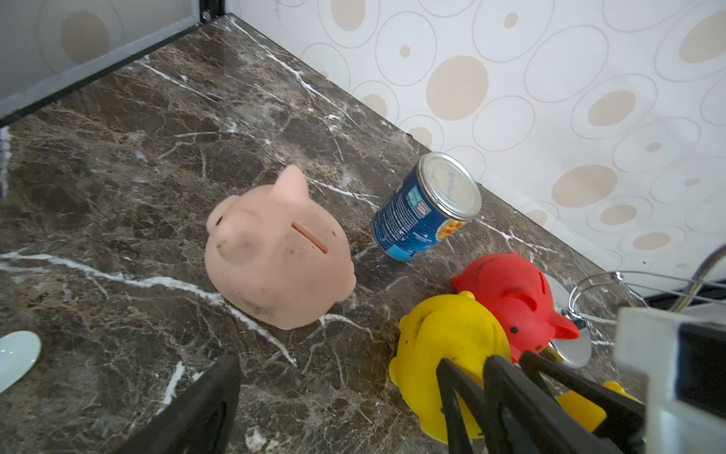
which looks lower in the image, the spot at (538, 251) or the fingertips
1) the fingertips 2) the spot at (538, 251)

1)

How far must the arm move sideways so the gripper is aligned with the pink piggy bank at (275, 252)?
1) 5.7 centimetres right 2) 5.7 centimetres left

2)

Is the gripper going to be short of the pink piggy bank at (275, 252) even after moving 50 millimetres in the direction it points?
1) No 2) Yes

2)

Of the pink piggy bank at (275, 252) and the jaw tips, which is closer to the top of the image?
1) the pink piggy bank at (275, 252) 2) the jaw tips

1)

